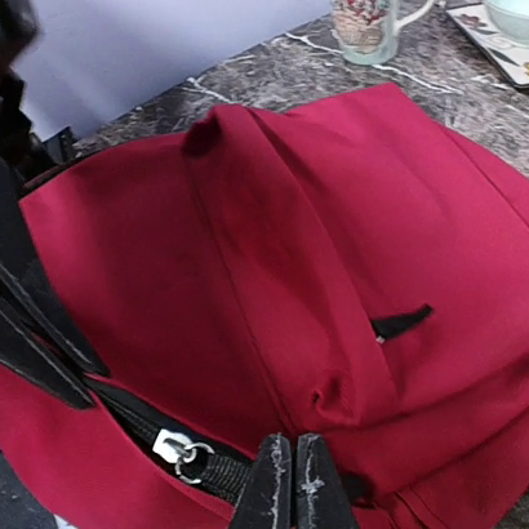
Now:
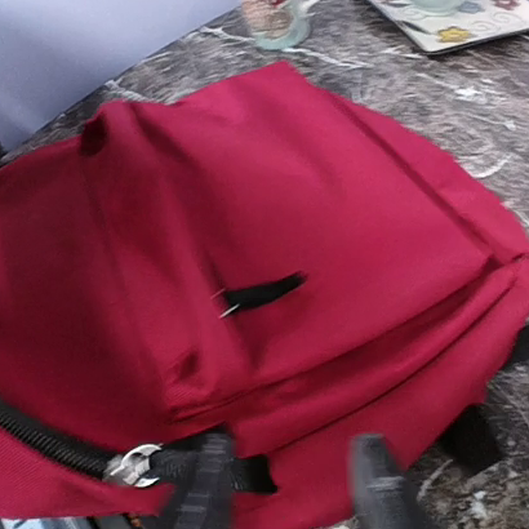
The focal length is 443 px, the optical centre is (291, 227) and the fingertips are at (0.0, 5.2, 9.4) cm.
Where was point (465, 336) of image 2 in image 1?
out of view
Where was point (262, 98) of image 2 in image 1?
[376, 121]
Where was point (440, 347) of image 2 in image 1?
out of view
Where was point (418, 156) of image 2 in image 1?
[517, 192]
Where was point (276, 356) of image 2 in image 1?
[416, 386]
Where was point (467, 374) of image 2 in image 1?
out of view
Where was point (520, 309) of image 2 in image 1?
out of view
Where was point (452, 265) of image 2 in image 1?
out of view
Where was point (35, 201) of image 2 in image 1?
[134, 200]
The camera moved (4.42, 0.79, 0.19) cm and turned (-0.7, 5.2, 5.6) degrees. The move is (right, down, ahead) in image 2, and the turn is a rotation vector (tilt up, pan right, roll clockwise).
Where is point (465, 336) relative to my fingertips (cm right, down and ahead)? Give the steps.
In image 1: out of view, so can't triangulate
Estimated depth ~ 20.1 cm
Right of the camera ~ 8.5 cm
Down from the camera ~ 5.3 cm
From the fingertips = (right, down, depth) - fingertips = (8.5, 5.3, 20.1) - (0.0, 5.2, 9.4) = (8.5, 0.1, 10.7) cm
Is that point where the fingertips would close? no
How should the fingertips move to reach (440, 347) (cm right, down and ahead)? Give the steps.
In image 1: out of view, so can't triangulate
Estimated depth ~ 19.6 cm
Right of the camera ~ 7.1 cm
Down from the camera ~ 5.7 cm
From the fingertips = (right, down, depth) - fingertips = (7.1, 5.7, 19.6) - (0.0, 5.2, 9.4) = (7.1, 0.5, 10.2) cm
Is that point where the fingertips would close? no
